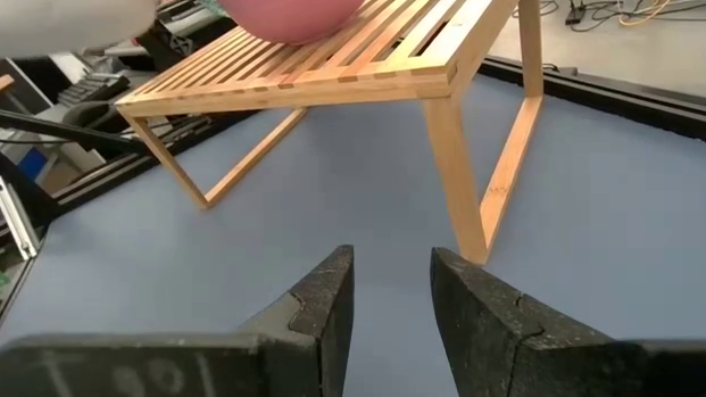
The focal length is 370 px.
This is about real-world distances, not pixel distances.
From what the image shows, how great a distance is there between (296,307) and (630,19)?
73.97 inches

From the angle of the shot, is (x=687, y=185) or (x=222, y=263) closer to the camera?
(x=687, y=185)

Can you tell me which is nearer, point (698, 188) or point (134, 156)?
point (698, 188)

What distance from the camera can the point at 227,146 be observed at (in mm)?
654

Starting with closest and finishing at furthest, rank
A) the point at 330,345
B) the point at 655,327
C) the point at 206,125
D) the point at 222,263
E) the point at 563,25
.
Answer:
the point at 330,345
the point at 655,327
the point at 222,263
the point at 206,125
the point at 563,25

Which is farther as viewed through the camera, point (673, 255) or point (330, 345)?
point (673, 255)

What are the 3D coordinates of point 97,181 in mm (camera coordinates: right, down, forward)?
(-499, -33, 720)

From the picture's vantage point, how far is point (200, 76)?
365 mm

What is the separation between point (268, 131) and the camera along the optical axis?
25.07 inches

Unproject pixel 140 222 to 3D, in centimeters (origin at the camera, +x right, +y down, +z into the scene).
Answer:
(-31.9, 3.6, 55.4)

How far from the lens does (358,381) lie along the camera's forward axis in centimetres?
24.0

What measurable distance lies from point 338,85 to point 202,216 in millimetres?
342

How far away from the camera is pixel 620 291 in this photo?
224 mm

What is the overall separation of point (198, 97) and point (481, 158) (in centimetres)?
27.3

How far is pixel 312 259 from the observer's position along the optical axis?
13.89 inches

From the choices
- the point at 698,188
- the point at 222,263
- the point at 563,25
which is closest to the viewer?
the point at 698,188

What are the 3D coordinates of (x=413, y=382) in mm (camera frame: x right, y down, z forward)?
(37, 113, 225)

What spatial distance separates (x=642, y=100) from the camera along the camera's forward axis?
0.318m

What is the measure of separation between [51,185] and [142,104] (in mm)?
582

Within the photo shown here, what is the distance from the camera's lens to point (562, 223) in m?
0.276

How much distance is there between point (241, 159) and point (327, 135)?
0.519 feet

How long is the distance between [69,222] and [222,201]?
0.343m

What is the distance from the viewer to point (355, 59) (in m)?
0.261
